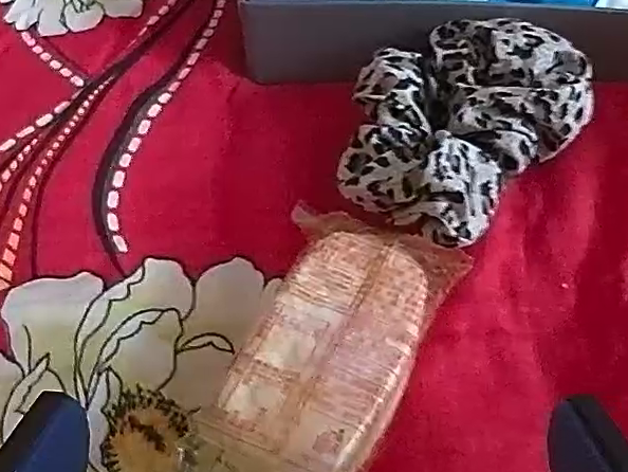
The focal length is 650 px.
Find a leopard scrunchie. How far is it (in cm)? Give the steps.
Pixel: (495, 95)
Opposite edges: (384, 50), (514, 174)
Apparent span = sqrt((514 - 384)^2 + (174 - 50)^2) = 180 px
True span: about 6.0 cm
Distance = focal length * true span / apparent span = 650 * 6.0 / 180 = 21.7 cm
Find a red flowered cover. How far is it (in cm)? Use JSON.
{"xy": [2, 171], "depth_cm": 20.9}
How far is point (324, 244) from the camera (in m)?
0.183
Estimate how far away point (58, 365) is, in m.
0.171
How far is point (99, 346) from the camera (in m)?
0.178
